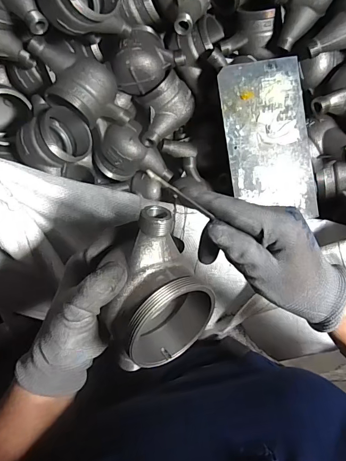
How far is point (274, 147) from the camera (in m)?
0.524
